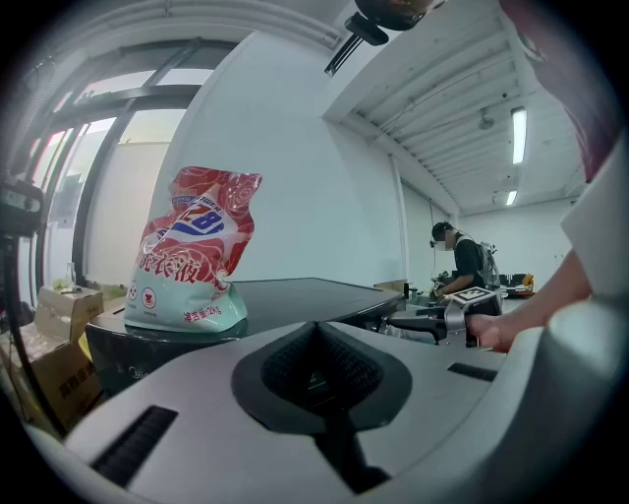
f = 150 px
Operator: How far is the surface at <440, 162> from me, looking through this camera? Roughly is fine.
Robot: 2017 millimeters
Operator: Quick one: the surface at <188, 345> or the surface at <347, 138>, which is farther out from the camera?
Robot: the surface at <347, 138>
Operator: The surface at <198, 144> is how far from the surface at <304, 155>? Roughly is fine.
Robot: 805 millimeters
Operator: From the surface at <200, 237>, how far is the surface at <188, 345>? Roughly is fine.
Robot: 129 millimeters
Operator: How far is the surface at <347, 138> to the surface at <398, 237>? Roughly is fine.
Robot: 1312 millimeters
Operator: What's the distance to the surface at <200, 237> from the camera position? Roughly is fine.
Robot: 169 millimeters
